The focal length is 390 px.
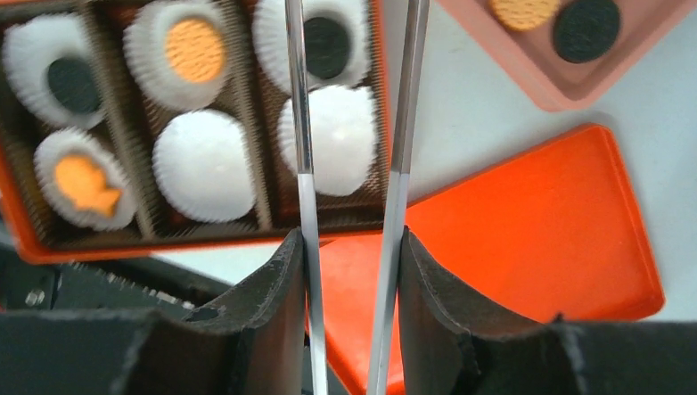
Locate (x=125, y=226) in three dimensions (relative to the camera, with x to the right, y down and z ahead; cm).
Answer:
(-20.8, 2.7, 36.2)

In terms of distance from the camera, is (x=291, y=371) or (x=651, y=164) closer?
(x=291, y=371)

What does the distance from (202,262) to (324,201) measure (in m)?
0.15

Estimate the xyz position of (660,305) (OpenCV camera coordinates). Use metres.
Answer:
(0.294, 0.102, 0.351)

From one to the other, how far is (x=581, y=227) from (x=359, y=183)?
0.690 ft

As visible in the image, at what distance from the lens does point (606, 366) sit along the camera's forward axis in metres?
0.03

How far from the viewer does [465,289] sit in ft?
0.29

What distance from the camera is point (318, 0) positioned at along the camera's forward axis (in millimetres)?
297

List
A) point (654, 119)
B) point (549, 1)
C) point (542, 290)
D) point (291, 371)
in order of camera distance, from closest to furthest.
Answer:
point (291, 371) < point (549, 1) < point (654, 119) < point (542, 290)

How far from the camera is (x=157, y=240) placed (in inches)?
13.03

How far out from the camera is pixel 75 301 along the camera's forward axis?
41.3 cm

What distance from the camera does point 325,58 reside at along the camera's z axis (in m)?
0.30

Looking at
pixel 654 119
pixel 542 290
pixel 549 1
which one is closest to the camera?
pixel 549 1

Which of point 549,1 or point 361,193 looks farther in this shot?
point 361,193

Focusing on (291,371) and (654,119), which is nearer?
(291,371)

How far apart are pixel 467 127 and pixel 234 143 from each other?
200 mm

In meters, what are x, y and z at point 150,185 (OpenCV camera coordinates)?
(-0.170, -0.011, 0.333)

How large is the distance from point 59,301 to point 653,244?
0.60 meters

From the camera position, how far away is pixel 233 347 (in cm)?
5.1

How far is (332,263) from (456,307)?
30.3 centimetres

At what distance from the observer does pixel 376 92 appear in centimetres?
28.8

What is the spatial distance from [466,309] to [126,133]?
1.039 feet

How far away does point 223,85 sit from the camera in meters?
0.32
